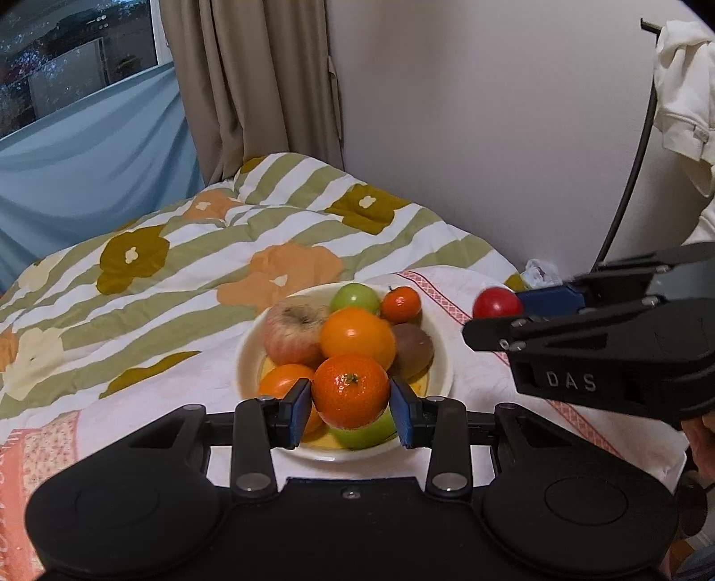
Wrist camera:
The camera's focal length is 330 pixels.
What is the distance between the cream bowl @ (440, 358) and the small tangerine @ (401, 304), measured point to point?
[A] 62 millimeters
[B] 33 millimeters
[A] 62 millimeters
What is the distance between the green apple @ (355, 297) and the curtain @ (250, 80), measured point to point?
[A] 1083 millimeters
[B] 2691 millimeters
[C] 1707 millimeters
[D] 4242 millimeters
[A] 1083 millimeters
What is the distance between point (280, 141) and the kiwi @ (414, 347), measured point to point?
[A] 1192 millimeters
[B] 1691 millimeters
[A] 1192 millimeters
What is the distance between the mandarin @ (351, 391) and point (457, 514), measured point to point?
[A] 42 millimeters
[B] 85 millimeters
[B] 85 millimeters
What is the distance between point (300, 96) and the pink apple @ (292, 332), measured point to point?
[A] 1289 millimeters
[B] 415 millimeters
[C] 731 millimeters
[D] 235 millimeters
[A] 1289 millimeters
